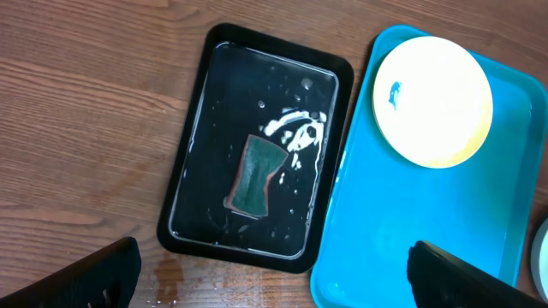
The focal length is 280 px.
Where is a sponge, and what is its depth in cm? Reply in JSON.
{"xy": [255, 174], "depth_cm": 35.5}
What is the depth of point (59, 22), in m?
0.33
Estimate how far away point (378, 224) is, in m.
0.38
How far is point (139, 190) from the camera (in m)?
0.34
